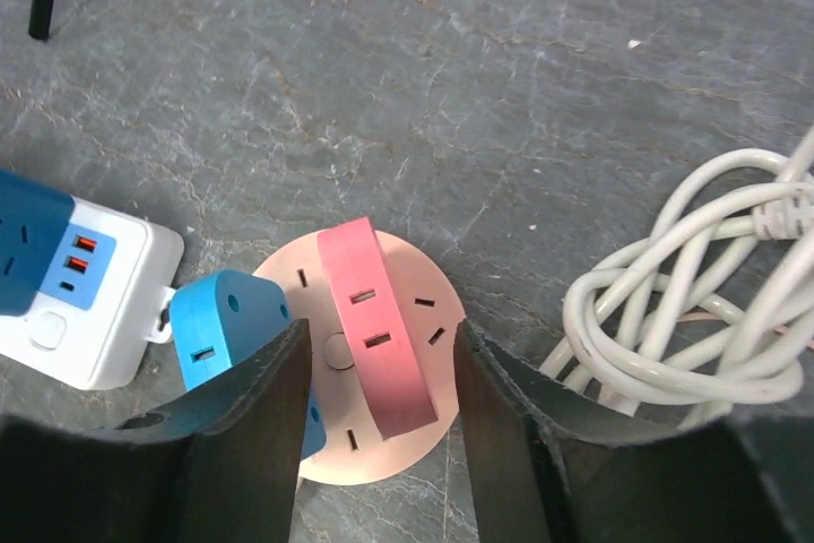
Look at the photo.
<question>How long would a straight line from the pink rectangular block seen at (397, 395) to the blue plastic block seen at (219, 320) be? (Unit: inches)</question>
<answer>2 in</answer>
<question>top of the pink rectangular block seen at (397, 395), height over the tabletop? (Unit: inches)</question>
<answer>It reaches 3 in.</answer>
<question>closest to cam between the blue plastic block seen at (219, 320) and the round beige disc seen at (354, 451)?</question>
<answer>The blue plastic block is the nearer one.</answer>
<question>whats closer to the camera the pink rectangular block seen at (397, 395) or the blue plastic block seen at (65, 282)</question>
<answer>The pink rectangular block.</answer>
